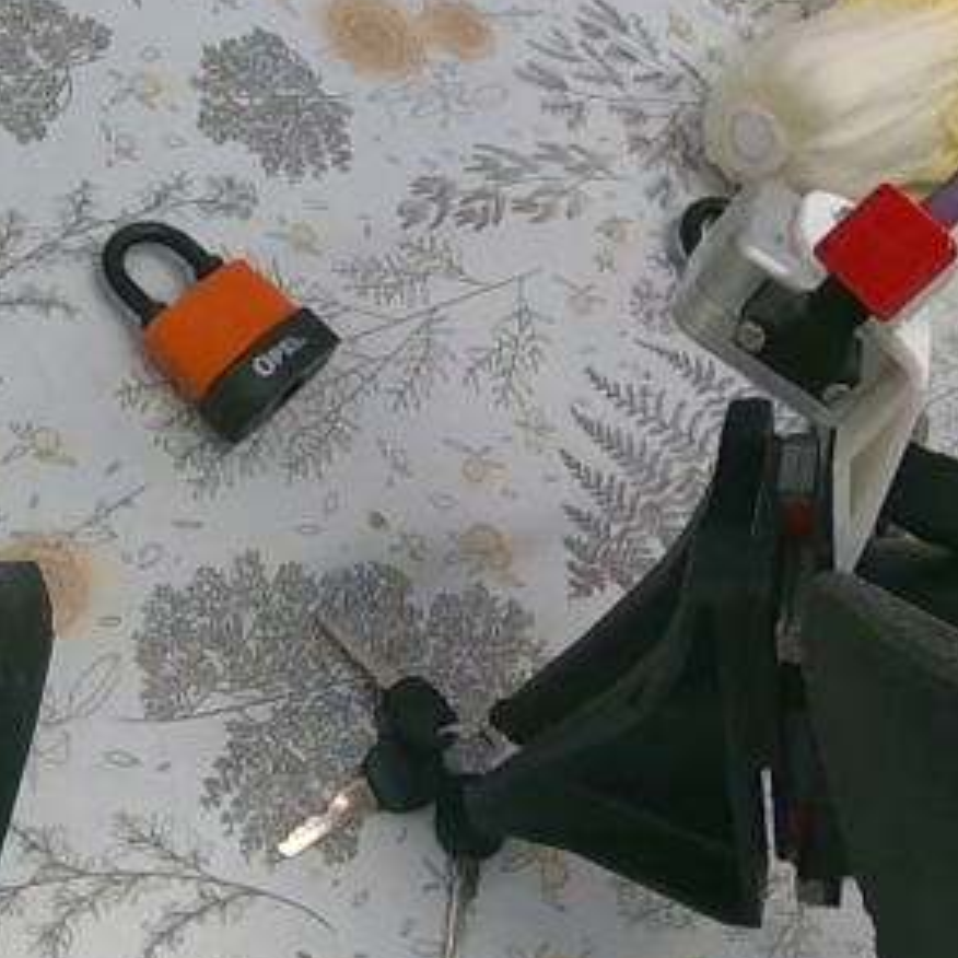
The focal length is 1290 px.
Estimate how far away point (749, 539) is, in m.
0.269
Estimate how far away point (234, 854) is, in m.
0.339
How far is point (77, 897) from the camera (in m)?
0.318
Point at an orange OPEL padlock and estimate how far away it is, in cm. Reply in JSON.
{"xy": [237, 346], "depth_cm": 37.6}
